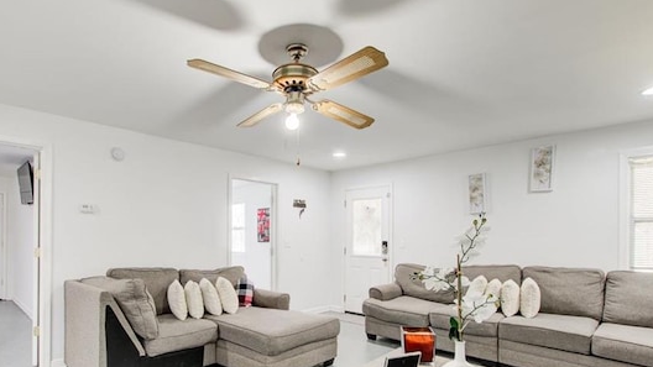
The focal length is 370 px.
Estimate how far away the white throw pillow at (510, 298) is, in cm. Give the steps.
Opposite edges: (510, 279), (509, 317)
Real size ≈ 37.2 cm
Size in the image = √((510 − 509)² + (317 − 279)²) = 38 px
Depth = focal length × real size / size in the image = 370 × 37.2 / 38 = 362.2 cm
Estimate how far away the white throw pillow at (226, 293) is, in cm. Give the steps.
Opposite edges: (221, 276), (233, 314)
Real size ≈ 40.3 cm
Size in the image = √((233 − 221)² + (314 − 276)²) = 40 px
Depth = focal length × real size / size in the image = 370 × 40.3 / 40 = 372.8 cm
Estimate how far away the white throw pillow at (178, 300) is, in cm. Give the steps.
Opposite edges: (174, 280), (181, 320)
Real size ≈ 38.9 cm
Size in the image = √((181 − 174)² + (320 − 280)²) = 41 px
Depth = focal length × real size / size in the image = 370 × 38.9 / 41 = 351.0 cm
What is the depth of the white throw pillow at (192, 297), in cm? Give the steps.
Opposite edges: (190, 280), (198, 319)
Real size ≈ 37.7 cm
Size in the image = √((198 − 190)² + (319 − 280)²) = 40 px
Depth = focal length × real size / size in the image = 370 × 37.7 / 40 = 348.7 cm
